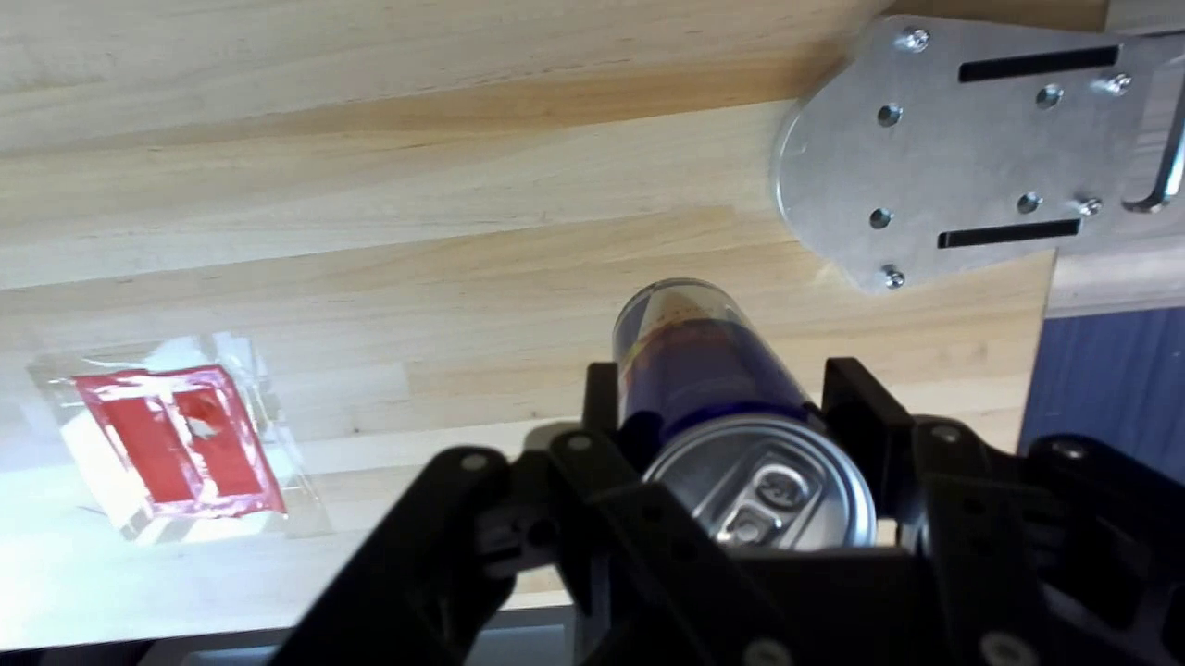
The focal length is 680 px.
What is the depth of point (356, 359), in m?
0.544
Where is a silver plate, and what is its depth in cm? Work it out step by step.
Location: (977, 149)
Opposite edges: (777, 145), (1126, 170)
Span in the image = √((1126 − 777)² + (170 − 145)²) = 350 px
Physical span ≈ 24.3 cm
Depth = focal length × physical span ÷ span in the image = 680 × 24.3 ÷ 350 = 47.2 cm
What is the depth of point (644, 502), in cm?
10.0
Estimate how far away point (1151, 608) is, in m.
0.099
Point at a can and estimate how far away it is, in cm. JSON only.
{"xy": [751, 463], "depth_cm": 13.4}
